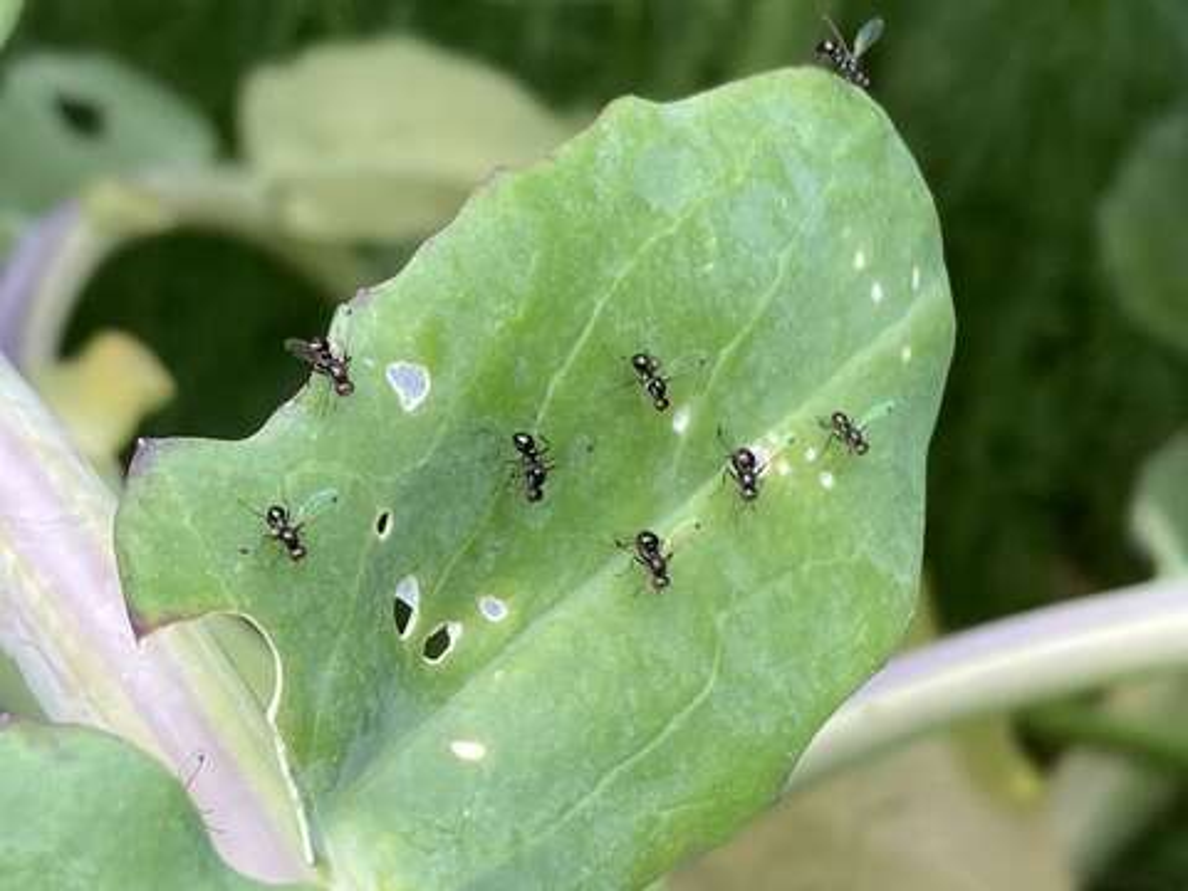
Which is the closer of the two, the broad green leaf in background located at (x=384, y=137) or the black fly located at (x=850, y=55)?
[a] the black fly [b] the broad green leaf in background
a
Need depth of pixel (x=803, y=350) from the camera.
[a] 6.0 centimeters [b] 3.5 centimeters [c] 10.1 centimeters [d] 17.1 centimeters
d
I need to know: is pixel (x=384, y=115) nearer the camera than pixel (x=476, y=629) is?
[a] Yes [b] No
b
How far does the camera sit from pixel (x=820, y=412)?
[a] 32.5 centimeters [b] 17.1 centimeters [c] 61.7 centimeters [d] 9.0 centimeters
b
Estimate, in the real 3D scene, the distance from pixel (x=476, y=629) to the black fly located at (x=850, y=55).
[a] 4.9 centimeters [b] 3.2 centimeters
a
